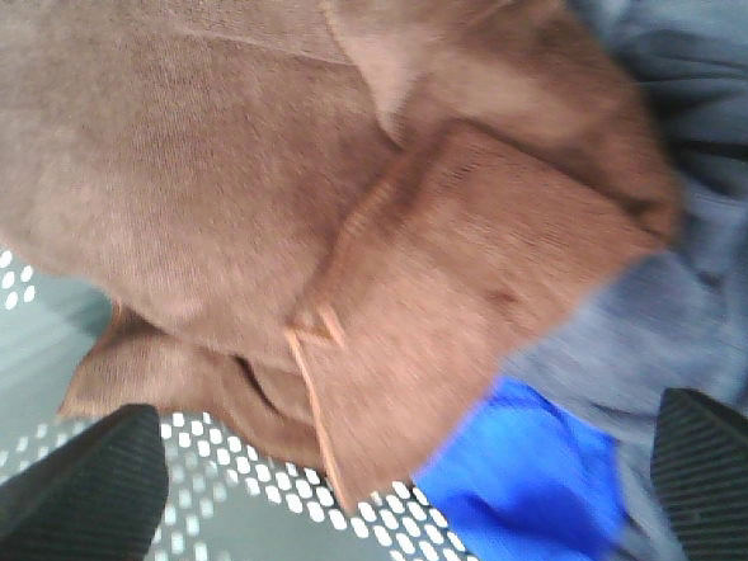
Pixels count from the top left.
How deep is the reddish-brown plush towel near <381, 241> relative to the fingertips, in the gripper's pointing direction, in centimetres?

9.9

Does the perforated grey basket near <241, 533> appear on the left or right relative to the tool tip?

left

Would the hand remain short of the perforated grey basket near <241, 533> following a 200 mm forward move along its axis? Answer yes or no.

no

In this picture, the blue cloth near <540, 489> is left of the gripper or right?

right

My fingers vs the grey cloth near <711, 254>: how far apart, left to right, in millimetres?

right: 103

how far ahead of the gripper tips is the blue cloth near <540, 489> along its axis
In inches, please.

4.1

